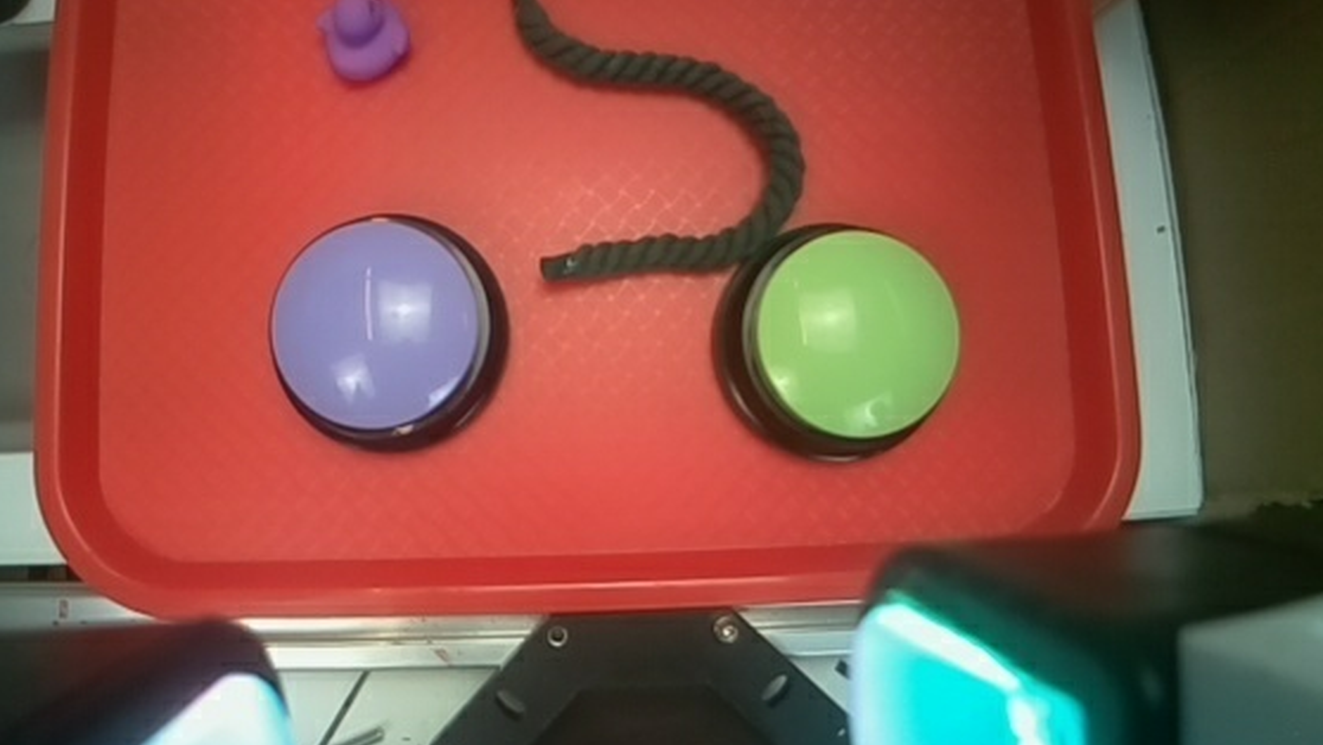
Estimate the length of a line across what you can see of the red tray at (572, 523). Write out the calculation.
Physical span ≈ 40.5 cm
Edge pixels: (43, 239), (1115, 203)
Apparent span = sqrt((1115 - 43)^2 + (239 - 203)^2) = 1073 px
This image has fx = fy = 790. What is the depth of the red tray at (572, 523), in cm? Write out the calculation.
Depth = focal length * physical span / apparent span = 790 * 40.5 / 1073 = 29.8 cm
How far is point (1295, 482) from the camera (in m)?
0.26
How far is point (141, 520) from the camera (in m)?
0.29
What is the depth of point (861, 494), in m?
0.29
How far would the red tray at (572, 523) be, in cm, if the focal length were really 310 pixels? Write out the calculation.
Depth = focal length * physical span / apparent span = 310 * 40.5 / 1073 = 11.7 cm
